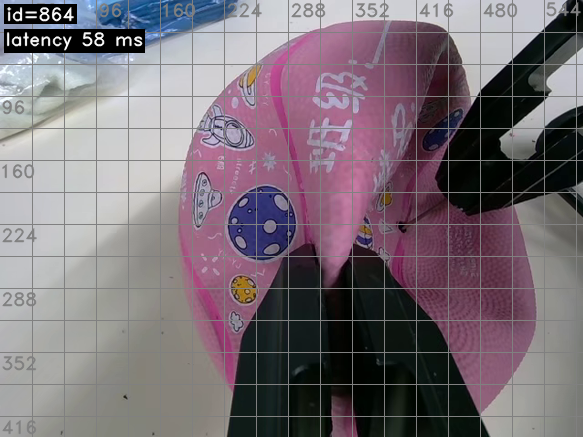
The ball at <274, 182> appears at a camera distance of 114mm.
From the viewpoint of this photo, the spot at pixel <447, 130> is 153mm away.
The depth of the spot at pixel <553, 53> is 116mm.
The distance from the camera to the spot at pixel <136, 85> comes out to 362mm.
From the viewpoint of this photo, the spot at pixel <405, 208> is 169mm away.
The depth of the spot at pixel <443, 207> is 163mm.
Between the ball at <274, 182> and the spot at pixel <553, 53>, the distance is 101mm.
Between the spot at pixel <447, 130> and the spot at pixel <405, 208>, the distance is 39mm.
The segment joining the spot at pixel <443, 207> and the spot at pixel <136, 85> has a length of 329mm.
